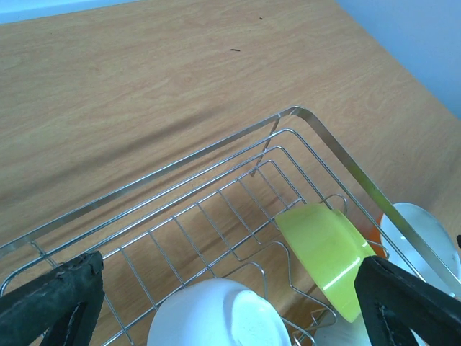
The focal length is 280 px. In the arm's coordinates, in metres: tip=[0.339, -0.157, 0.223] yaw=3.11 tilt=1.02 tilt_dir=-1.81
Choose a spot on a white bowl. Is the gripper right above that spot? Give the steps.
White bowl: at (217, 311)
Where the gripper would land: (178, 302)
Gap right in the picture ≈ 0.023 m
Gap up in the picture ≈ -0.006 m
Picture right, in the arm's axes = (cos(yaw), sin(yaw)) = (cos(3.11), sin(3.11)) = (-1.000, 0.032)
Picture up, in the arm's axes = (-sin(yaw), cos(yaw)) = (-0.032, -1.000)
Move = gap right × picture right + gap up × picture up = 0.023 × (-1.000, 0.032) + (-0.006) × (-0.032, -1.000) = (-0.023, 0.007) m
Target = tip + move = (0.339, -0.157) + (-0.023, 0.007) = (0.316, -0.150) m
Length of the move = √((-0.023)² + 0.007²) = 0.024 m
Lined up (within 0.02 m)? 0.024 ≥ 0.02, so no
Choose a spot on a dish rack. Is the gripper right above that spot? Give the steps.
Dish rack: at (159, 220)
Where the gripper would land: (178, 302)
Gap right in the picture ≈ -0.015 m
Gap up in the picture ≈ 0.092 m
Picture right, in the arm's axes = (cos(yaw), sin(yaw)) = (cos(3.11), sin(3.11)) = (-1.000, 0.032)
Picture up, in the arm's axes = (-sin(yaw), cos(yaw)) = (-0.032, -1.000)
Move = gap right × picture right + gap up × picture up = -0.015 × (-1.000, 0.032) + 0.092 × (-0.032, -1.000) = (0.012, -0.092) m
Target = tip + move = (0.339, -0.157) + (0.012, -0.092) = (0.351, -0.249) m
Length of the move = √(0.012² + (-0.092)²) = 0.093 m
Lined up (within 0.02 m)? 0.093 ≥ 0.02, so no
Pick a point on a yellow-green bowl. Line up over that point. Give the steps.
Yellow-green bowl: at (327, 244)
Where the gripper would land: (178, 302)
Gap right in the picture ≈ 0.113 m
Gap up in the picture ≈ 0.046 m
Picture right, in the arm's axes = (cos(yaw), sin(yaw)) = (cos(3.11), sin(3.11)) = (-1.000, 0.032)
Picture up, in the arm's axes = (-sin(yaw), cos(yaw)) = (-0.032, -1.000)
Move = gap right × picture right + gap up × picture up = 0.113 × (-1.000, 0.032) + 0.046 × (-0.032, -1.000) = (-0.114, -0.042) m
Target = tip + move = (0.339, -0.157) + (-0.114, -0.042) = (0.225, -0.199) m
Length of the move = √((-0.114)² + (-0.042)²) = 0.121 m
Lined up before moving (within 0.02 m)? 0.121 ≥ 0.02, so no
